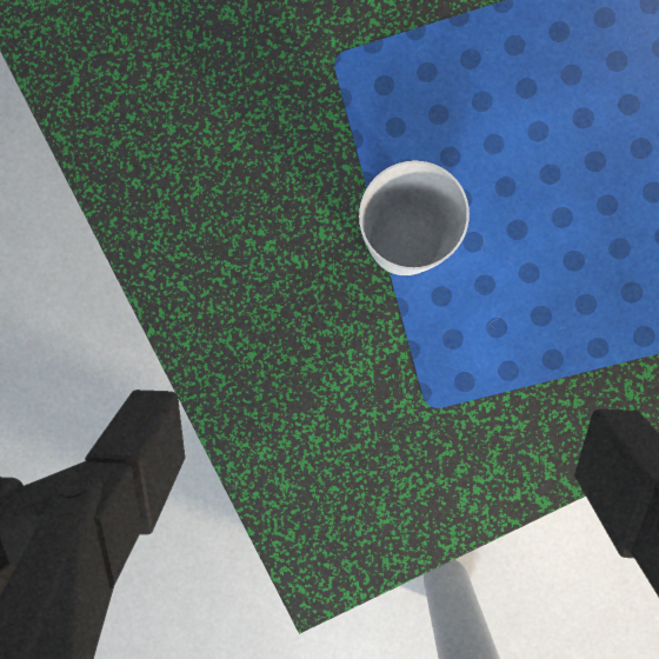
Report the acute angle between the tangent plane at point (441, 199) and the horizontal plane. 86 degrees.
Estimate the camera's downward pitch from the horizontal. 85 degrees.
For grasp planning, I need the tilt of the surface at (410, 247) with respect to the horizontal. 0 degrees.
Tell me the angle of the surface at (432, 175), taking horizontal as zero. 88 degrees.
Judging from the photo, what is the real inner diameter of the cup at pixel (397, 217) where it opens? 65 mm.
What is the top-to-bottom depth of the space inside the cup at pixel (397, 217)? 84 mm.
